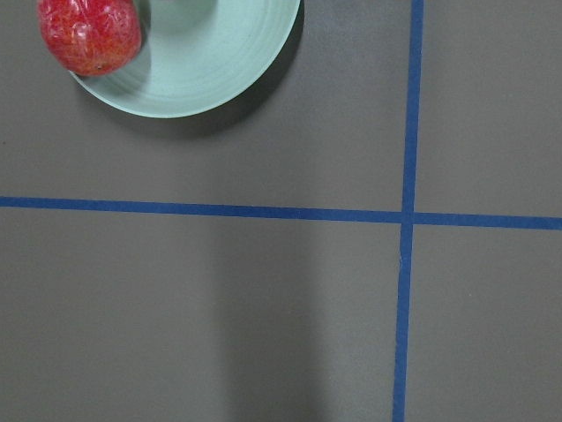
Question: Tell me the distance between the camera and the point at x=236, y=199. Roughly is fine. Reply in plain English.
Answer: I'd say 37cm.

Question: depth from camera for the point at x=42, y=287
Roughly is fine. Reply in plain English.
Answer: Estimated at 40cm.

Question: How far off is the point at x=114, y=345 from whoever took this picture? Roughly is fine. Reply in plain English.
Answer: I'd estimate 39cm.

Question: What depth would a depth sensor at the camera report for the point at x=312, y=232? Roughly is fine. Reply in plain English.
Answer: Approximately 36cm.

